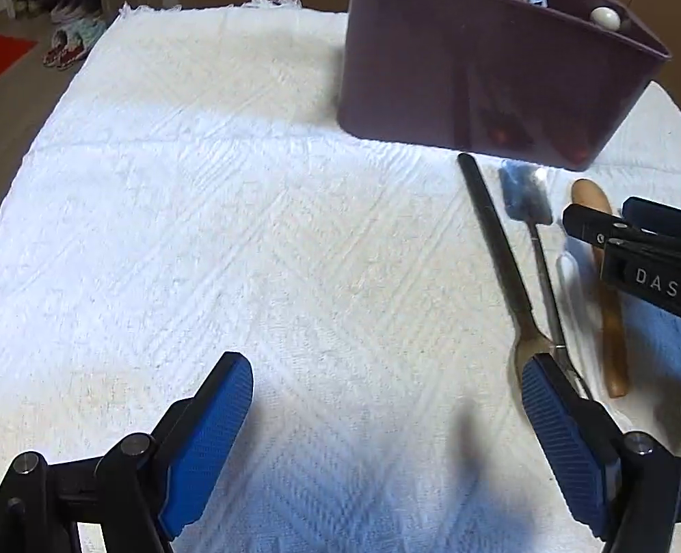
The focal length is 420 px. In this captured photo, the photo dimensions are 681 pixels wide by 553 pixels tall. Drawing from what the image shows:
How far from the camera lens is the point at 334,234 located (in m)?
0.204

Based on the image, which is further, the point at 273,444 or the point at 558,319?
the point at 558,319

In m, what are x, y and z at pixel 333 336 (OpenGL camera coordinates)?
(-0.003, -0.026, -0.179)

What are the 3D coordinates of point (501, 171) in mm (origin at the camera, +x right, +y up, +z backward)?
(98, 64, -239)

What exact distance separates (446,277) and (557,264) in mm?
69

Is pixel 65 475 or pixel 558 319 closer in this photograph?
pixel 65 475

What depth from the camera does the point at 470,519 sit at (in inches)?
5.65

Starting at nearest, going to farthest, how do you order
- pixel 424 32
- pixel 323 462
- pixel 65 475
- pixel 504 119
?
1. pixel 65 475
2. pixel 323 462
3. pixel 424 32
4. pixel 504 119

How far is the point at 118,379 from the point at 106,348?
0.016m

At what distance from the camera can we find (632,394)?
0.174 metres

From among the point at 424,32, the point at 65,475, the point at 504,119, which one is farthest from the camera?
the point at 504,119

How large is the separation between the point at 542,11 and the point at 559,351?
0.543 ft

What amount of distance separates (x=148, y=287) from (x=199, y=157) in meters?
0.081

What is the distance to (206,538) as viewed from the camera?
0.433 feet

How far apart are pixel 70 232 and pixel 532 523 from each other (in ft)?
0.848

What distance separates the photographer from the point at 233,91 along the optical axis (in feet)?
0.820

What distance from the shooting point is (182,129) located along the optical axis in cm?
23.0

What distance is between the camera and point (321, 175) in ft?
0.728

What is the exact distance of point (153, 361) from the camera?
6.46 inches

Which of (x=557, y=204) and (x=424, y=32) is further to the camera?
(x=557, y=204)

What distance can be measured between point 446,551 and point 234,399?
0.103 m

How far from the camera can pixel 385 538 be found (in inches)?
5.45

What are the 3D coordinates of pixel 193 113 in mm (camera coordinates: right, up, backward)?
(-94, 99, -237)
